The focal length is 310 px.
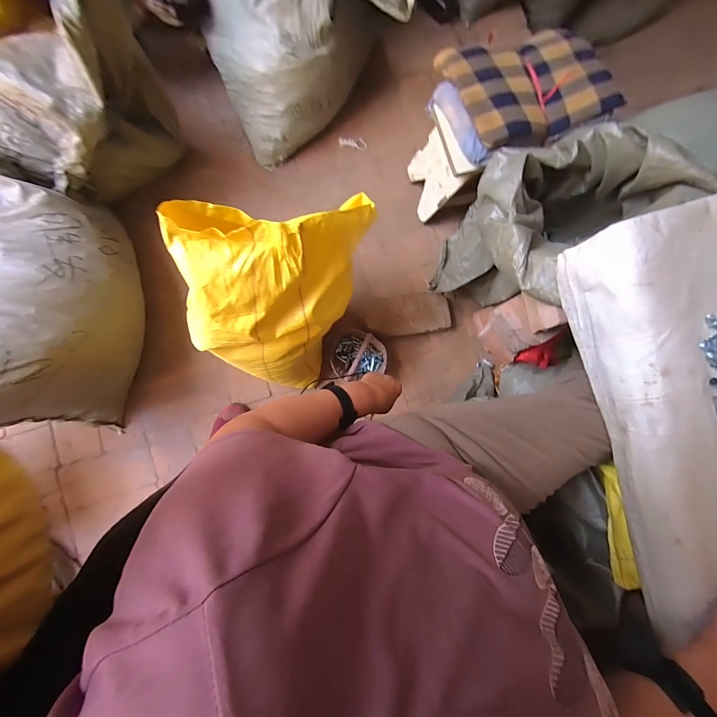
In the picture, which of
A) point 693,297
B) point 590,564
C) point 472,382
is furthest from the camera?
point 472,382

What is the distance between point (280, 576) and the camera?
16.0 centimetres

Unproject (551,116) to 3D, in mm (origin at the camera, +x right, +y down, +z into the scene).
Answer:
(400, -501, 648)

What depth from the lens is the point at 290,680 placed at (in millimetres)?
128

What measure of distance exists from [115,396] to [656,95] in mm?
2023

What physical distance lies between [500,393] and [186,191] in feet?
3.340

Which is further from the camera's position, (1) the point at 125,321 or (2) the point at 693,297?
(1) the point at 125,321

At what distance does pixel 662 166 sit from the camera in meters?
0.507

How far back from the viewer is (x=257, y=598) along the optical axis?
144 millimetres

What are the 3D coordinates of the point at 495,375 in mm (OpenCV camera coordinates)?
(382, 47, 870)

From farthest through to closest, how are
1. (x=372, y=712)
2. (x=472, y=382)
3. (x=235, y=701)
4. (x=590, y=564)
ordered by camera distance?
(x=472, y=382) > (x=590, y=564) > (x=372, y=712) > (x=235, y=701)

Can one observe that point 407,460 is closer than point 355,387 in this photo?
Yes

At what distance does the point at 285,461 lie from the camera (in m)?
0.266

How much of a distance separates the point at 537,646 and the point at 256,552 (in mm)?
238

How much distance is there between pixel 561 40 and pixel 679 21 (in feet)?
3.135

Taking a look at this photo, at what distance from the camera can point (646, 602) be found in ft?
1.485

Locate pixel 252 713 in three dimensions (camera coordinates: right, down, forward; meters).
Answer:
(-0.039, 0.130, 0.115)

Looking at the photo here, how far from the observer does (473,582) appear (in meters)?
0.242

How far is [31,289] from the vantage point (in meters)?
0.588

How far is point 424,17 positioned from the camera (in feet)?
3.092

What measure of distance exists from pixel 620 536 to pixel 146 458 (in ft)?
3.372

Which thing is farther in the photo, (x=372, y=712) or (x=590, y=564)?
(x=590, y=564)

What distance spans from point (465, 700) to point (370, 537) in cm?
9.2
